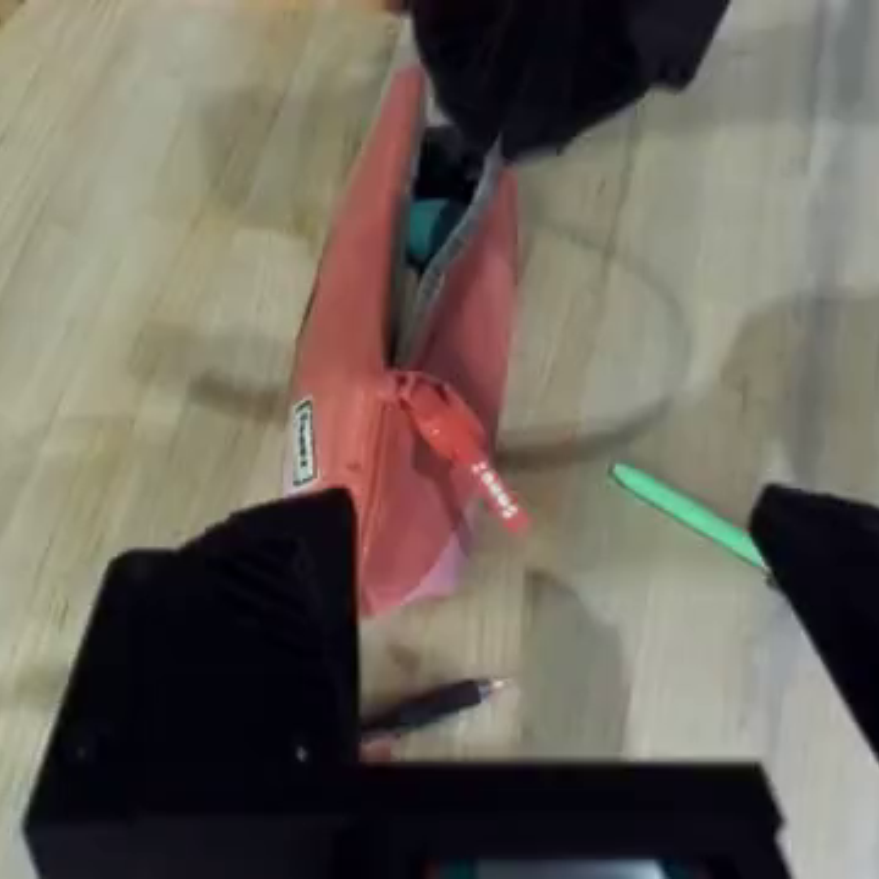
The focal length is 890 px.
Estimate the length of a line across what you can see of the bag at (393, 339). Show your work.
Real size ≈ 8.6 cm
Edge pixels: (297, 342), (510, 337)
Size in the image = √((510 − 297)² + (342 − 337)²) = 213 px
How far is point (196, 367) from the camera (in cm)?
40.7
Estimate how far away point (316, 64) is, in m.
0.464
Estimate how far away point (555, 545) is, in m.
0.394
